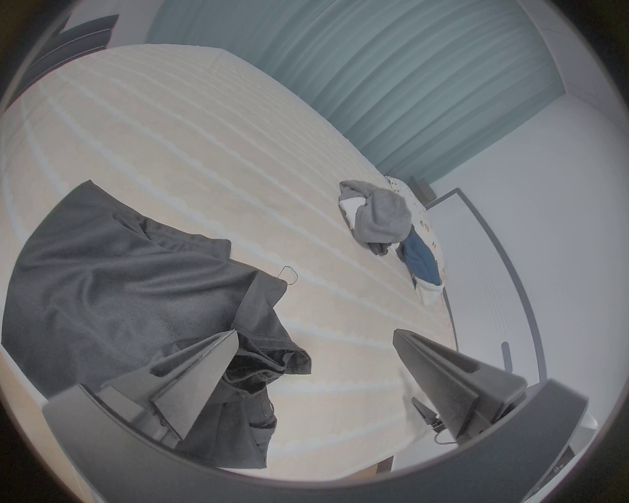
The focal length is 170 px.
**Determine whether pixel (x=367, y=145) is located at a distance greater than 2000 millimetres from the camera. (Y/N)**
N

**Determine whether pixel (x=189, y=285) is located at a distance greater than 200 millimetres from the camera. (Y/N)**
N

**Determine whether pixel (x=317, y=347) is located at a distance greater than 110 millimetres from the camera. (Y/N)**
Y

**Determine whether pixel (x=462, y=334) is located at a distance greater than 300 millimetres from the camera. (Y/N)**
Y

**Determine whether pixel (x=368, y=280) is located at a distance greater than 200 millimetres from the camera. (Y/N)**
Y

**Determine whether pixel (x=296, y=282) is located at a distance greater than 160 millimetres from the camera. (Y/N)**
Y

